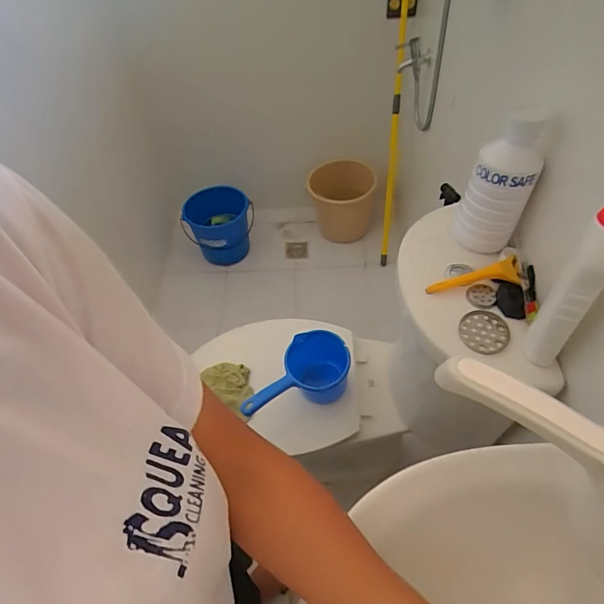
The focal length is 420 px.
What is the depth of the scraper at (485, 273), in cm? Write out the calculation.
Edges: (425, 289), (521, 279)
Actual size ≈ 15.6 cm
Size in the image = √((521 - 425)² + (289 - 279)²) = 97 px
Distance from the camera = focal length · actual size / size in the image = 420 · 15.6 / 97 = 67.5 cm
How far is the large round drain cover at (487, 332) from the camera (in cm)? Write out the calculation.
Edges: (458, 332), (510, 332)
Actual size ≈ 7.9 cm
Size in the image = 510 - 458 = 52 px
Distance from the camera = focal length · actual size / size in the image = 420 · 7.9 / 52 = 63.8 cm
